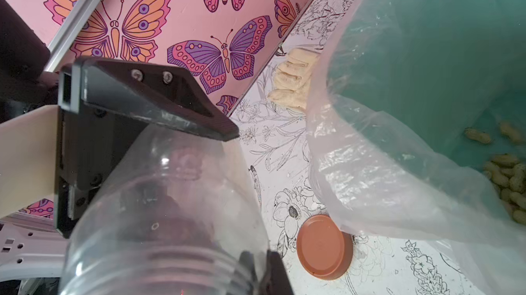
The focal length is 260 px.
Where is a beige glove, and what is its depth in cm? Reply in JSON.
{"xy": [292, 77], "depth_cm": 59.3}
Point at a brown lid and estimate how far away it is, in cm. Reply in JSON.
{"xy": [323, 243], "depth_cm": 38.4}
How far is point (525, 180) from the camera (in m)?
0.265
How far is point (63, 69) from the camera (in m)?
0.146
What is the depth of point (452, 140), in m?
0.327
